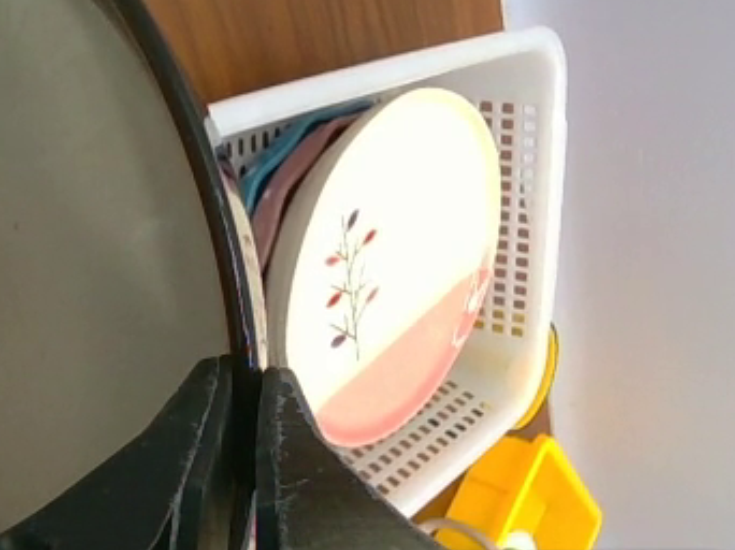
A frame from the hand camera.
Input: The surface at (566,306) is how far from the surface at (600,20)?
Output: 307 millimeters.
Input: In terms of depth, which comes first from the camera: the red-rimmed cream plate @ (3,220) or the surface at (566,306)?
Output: The red-rimmed cream plate @ (3,220).
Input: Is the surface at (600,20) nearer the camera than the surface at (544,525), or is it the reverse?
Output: The surface at (600,20).
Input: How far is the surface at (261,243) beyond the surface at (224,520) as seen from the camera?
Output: 306 millimeters.
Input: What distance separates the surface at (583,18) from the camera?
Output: 658 millimeters.
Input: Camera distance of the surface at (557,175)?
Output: 546 millimeters.
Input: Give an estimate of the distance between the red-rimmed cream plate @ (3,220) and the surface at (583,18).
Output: 560 millimeters.
